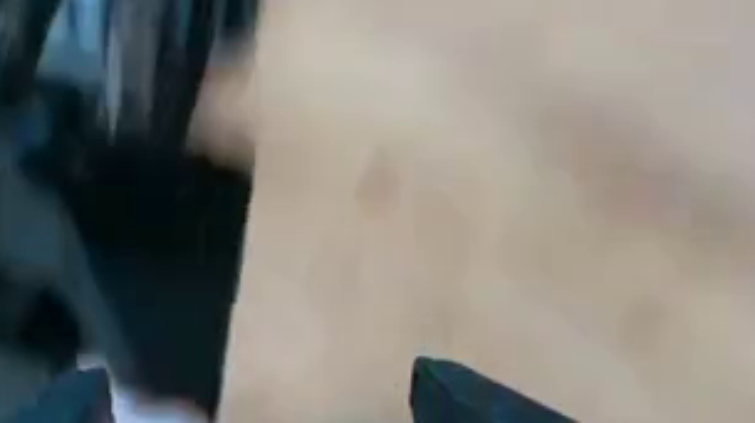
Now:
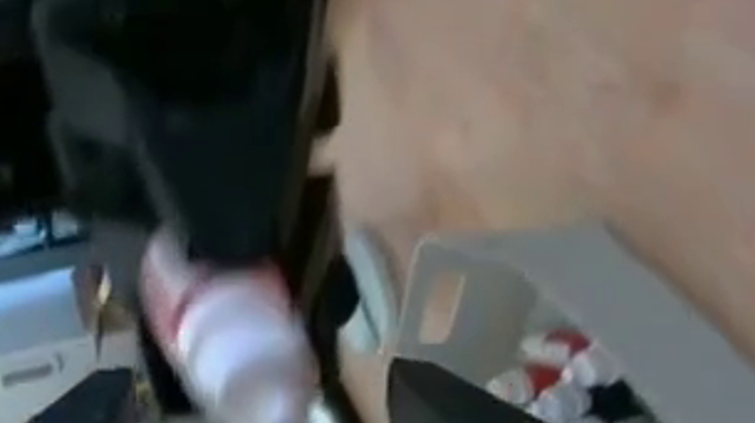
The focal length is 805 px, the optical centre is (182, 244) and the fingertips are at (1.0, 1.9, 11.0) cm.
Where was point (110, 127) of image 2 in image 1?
[46, 255]
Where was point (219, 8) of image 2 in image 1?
[172, 197]
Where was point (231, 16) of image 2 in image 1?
[179, 203]
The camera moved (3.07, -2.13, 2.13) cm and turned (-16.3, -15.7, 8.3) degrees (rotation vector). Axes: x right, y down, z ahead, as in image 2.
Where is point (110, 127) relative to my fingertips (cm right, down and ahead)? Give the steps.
Same point in image 1: (46, 255)
Lens distortion: small
Without the rotation = (46, 255) rotated by (16.3, 15.7, -8.3) degrees = (254, 25)
Parallax in x = 254 − 110 = 144 px
Pixels from centre = 254 − 182 = 72 px
Depth = (focal length × move right − pixels from centre × move ahead) / parallax = (805 × 3.07 − 72 × 2.13) / 144 = (2471.35 − 153.36) / 144 = 2317.99 / 144 = 16.1 cm
Right of the camera = (x − centre x) × depth / focal length = (110 − 182) × 16.1 / 805 = -1.4 cm
Down from the camera = (y − centre y) × depth / focal length = (127 − 244) × 16.1 / 805 = -2.3 cm
Offset = (right, down, depth) − fingertips = (-1.4, -2.3, 16.1) − (1.0, 1.9, 11.0) = (-2.4, -4.2, 5.1) cm
Between the fingers? no
